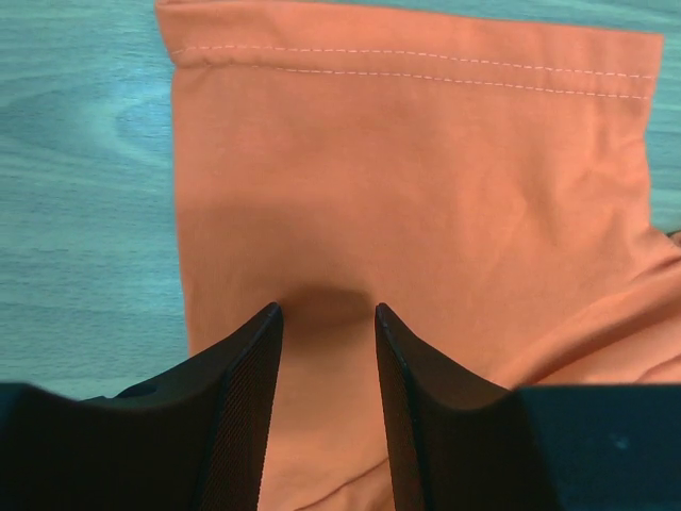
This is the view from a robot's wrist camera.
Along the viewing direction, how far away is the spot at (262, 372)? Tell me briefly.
The estimated depth of the spot at (262, 372) from the camera is 4.3in.

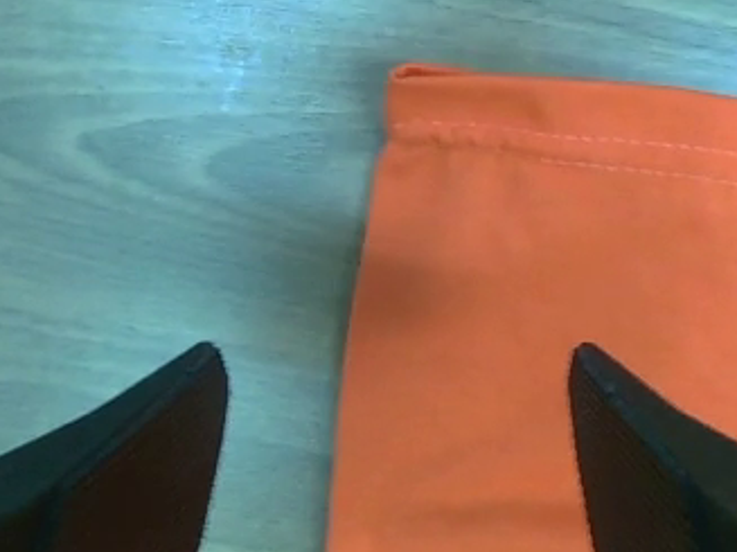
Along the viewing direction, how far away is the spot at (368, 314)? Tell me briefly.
The estimated depth of the spot at (368, 314) from the camera is 7.8in.

